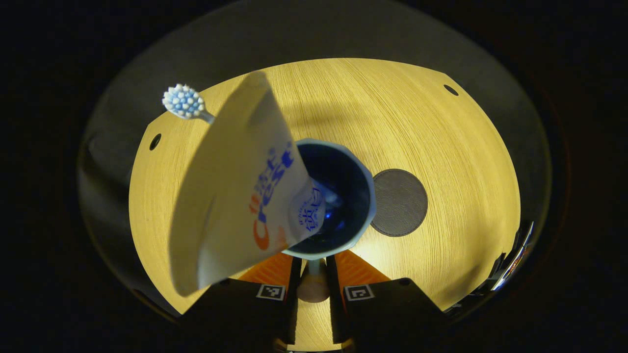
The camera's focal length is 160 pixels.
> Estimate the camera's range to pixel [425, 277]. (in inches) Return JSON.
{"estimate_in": 7}
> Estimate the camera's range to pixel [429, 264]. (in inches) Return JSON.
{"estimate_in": 7}
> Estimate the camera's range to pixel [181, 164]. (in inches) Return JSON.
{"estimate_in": 10}
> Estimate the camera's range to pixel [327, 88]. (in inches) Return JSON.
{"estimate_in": 11}
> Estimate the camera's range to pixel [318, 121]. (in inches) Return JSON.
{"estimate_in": 10}
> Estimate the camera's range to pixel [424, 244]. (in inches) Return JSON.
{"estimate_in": 7}
